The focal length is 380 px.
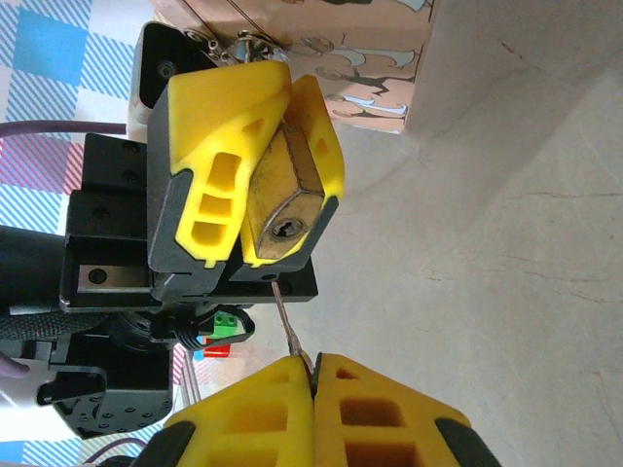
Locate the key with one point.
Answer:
[287, 321]

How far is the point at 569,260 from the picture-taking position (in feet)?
0.452

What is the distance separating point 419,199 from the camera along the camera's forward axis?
8.49 inches

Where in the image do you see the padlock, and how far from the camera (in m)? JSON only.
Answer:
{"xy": [281, 199], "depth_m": 0.095}

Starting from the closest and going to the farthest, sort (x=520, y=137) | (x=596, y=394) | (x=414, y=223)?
(x=596, y=394), (x=520, y=137), (x=414, y=223)

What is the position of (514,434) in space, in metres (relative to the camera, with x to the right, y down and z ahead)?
(0.080, 0.077, 0.146)

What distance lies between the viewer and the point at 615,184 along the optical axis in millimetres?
129

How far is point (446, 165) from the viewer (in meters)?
0.201

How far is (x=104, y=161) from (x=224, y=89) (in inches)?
2.74

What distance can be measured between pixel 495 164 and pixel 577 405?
100mm

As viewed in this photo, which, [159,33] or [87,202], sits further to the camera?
[159,33]

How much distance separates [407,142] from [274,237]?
0.156 metres

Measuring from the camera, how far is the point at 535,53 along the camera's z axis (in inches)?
6.41

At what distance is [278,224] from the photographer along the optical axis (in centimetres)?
10.0

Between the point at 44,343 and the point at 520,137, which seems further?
the point at 44,343

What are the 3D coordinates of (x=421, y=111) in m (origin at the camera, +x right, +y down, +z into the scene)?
(0.068, -0.073, 0.225)

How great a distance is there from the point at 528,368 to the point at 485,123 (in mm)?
111

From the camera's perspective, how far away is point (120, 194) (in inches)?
5.69

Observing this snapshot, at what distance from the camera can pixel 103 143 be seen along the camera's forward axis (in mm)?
147
